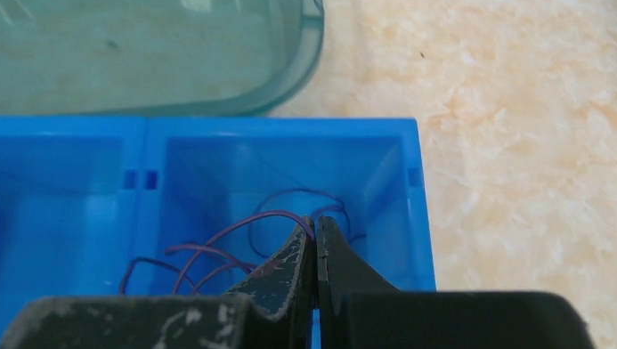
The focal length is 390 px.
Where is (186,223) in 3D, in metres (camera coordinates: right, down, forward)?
(-0.076, 0.030, 0.246)

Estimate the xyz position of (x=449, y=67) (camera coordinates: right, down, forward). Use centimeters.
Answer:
(13.8, -10.5, 36.7)

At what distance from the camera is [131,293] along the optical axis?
186 millimetres

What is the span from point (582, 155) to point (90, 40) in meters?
0.469

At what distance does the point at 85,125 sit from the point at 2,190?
0.138 m

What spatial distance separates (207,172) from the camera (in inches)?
10.47

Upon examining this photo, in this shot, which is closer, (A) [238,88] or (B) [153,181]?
(B) [153,181]

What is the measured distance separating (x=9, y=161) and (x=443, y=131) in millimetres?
327

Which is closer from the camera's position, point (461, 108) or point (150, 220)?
point (150, 220)

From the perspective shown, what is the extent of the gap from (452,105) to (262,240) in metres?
0.213

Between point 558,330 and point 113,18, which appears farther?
point 113,18

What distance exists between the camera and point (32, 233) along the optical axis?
30.1 cm

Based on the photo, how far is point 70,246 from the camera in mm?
299

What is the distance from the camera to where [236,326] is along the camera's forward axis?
33 millimetres

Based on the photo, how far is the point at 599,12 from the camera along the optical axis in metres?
0.399

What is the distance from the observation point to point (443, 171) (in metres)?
0.332

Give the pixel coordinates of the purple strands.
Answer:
[219,256]

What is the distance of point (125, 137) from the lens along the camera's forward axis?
8.31 inches
